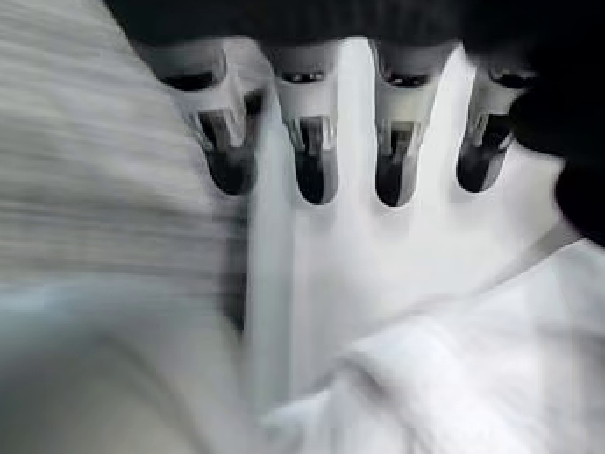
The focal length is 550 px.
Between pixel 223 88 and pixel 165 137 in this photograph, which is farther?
pixel 165 137

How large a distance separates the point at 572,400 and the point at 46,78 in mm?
598

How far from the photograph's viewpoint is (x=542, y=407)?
0.858ft

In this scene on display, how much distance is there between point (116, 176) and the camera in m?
0.648

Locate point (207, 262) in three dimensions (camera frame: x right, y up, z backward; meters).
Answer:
(-0.109, -0.043, -0.670)

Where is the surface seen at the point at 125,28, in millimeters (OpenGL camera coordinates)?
(-27, 31, -100)

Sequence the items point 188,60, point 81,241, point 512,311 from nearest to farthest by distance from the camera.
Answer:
point 188,60, point 512,311, point 81,241

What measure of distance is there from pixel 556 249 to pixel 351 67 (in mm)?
179

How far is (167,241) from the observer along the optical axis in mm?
654

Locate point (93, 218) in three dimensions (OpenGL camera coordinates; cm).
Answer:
(-21.5, 0.5, -62.7)

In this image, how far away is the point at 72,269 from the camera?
23.83 inches

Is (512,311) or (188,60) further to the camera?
(512,311)

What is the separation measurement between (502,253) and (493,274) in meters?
0.015

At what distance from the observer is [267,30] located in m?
0.093

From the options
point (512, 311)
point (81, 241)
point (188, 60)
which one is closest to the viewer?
point (188, 60)

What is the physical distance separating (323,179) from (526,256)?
0.201 metres

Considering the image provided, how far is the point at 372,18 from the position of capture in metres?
0.083

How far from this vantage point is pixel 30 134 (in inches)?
24.45

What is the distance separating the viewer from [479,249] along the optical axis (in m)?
0.322

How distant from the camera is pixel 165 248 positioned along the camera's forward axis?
2.137 feet

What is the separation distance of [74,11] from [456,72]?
475 millimetres

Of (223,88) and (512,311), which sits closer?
(223,88)

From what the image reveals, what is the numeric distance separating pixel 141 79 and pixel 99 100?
0.055 meters
